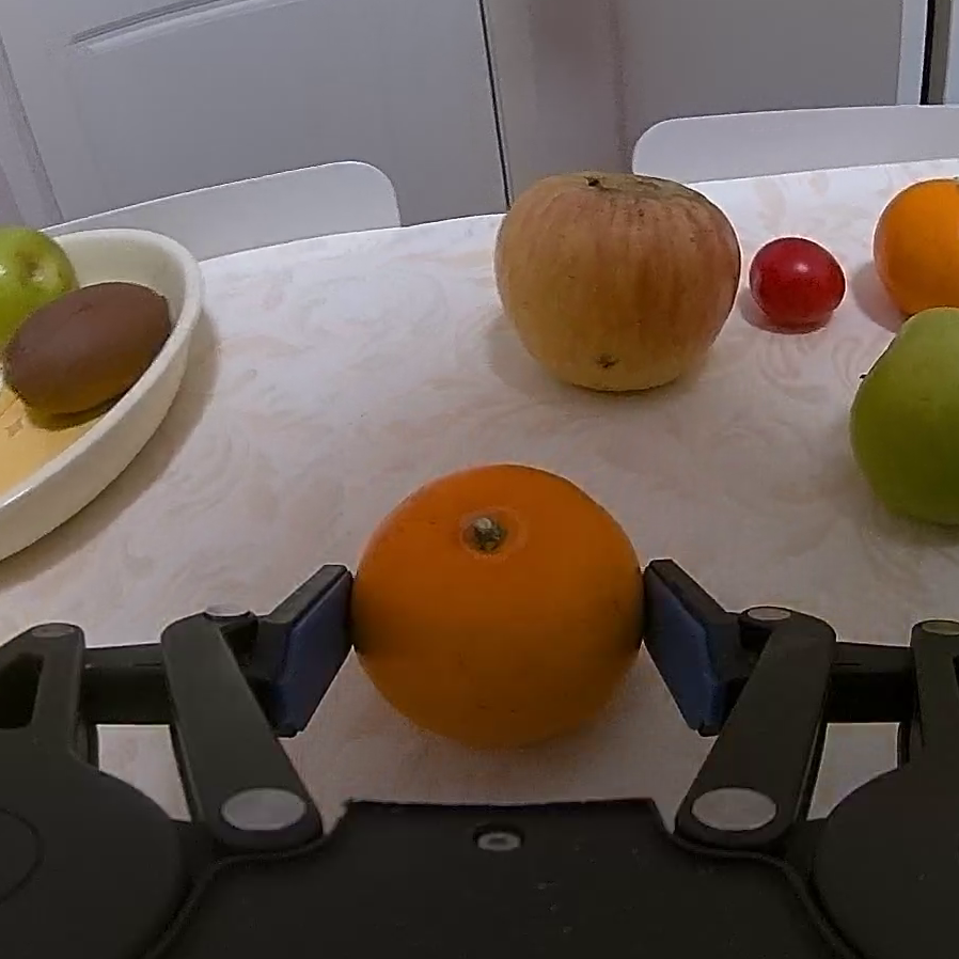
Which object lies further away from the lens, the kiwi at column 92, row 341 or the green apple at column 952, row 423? The kiwi is the farther one.
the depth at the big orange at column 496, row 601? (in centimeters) I'd say 12.6 centimeters.
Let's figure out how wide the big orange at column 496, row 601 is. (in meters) I'd estimate 0.050 meters.
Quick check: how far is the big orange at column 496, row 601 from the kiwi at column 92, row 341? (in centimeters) Around 18.6 centimeters, point to point.
